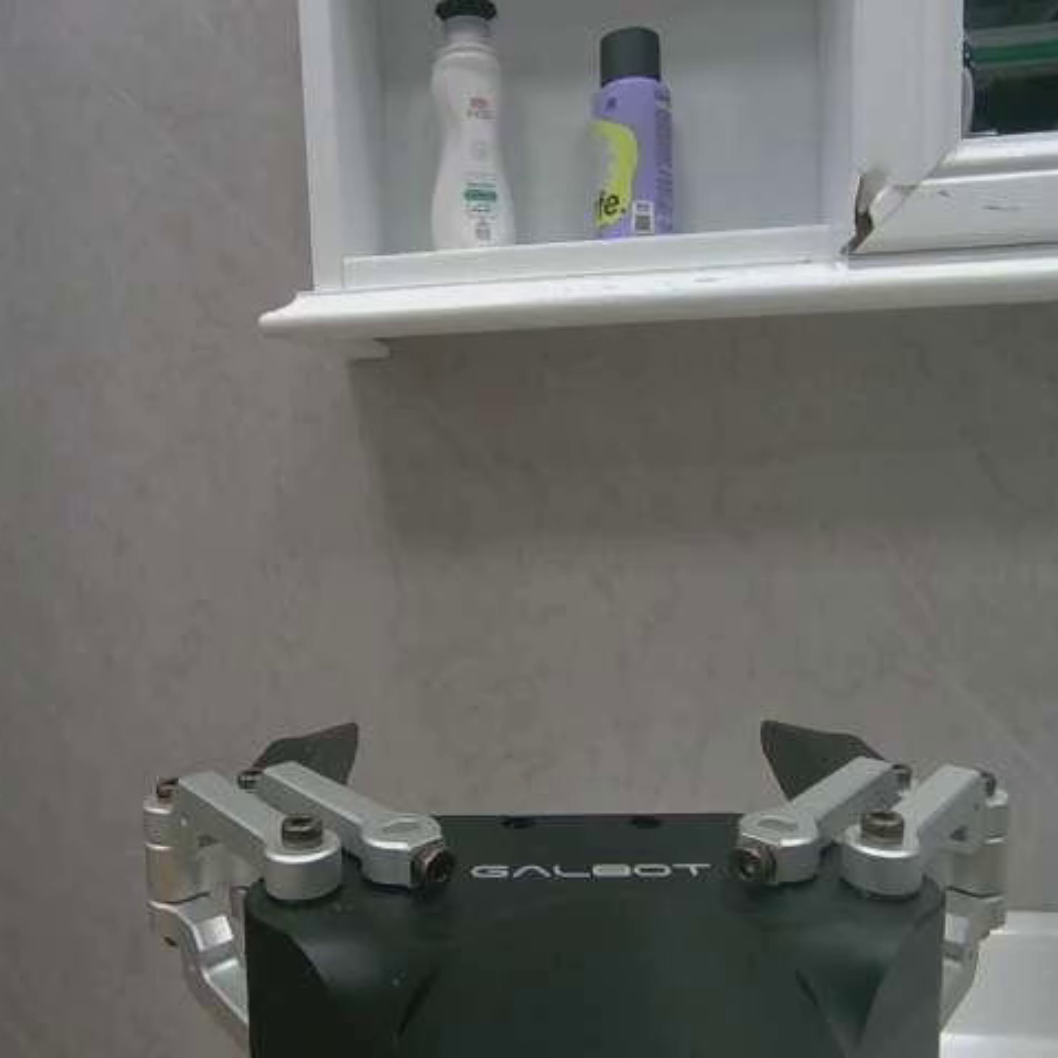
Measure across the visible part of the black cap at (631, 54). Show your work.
Physical size ≈ 3.3 cm
Endpoints: (600, 57), (659, 52)
Size in pixels = sqrt((659 - 600)^2 + (57 - 52)^2) = 59 px
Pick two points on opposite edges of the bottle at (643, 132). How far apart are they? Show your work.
Physical size ≈ 4.3 cm
Endpoints: (594, 134), (671, 132)
Size in pixels = sqrt((671 - 594)^2 + (134 - 132)^2) = 77 px
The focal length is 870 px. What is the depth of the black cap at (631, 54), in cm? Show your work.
Depth = focal length * physical size / size in pixels = 870 * 3.3 / 59 = 48.7 cm
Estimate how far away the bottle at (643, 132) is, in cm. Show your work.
Depth = focal length * physical size / size in pixels = 870 * 4.3 / 77 = 48.6 cm
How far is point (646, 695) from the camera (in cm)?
55.6
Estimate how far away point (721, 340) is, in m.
0.528
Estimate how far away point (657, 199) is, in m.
0.478
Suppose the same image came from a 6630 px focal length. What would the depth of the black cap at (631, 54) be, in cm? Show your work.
Depth = focal length * physical size / size in pixels = 6630 * 3.3 / 59 = 370.8 cm
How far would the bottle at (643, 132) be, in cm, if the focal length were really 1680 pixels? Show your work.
Depth = focal length * physical size / size in pixels = 1680 * 4.3 / 77 = 93.8 cm
